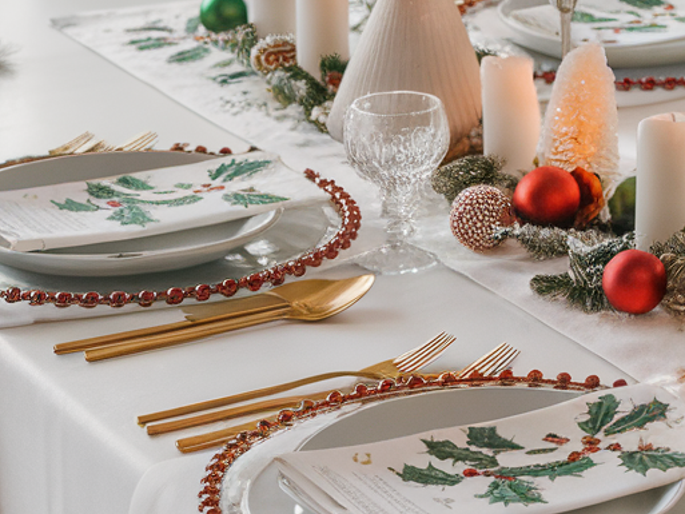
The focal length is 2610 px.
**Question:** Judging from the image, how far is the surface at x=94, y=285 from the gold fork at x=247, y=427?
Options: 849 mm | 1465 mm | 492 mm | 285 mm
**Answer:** 285 mm

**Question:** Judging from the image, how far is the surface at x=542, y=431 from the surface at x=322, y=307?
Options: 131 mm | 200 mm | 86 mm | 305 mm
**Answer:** 305 mm

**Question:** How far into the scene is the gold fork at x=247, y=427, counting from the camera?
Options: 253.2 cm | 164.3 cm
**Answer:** 164.3 cm

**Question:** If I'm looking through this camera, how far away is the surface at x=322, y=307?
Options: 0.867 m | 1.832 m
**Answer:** 1.832 m

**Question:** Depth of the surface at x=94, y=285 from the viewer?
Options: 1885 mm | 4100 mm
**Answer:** 1885 mm

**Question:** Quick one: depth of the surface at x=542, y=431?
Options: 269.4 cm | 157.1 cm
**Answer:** 157.1 cm

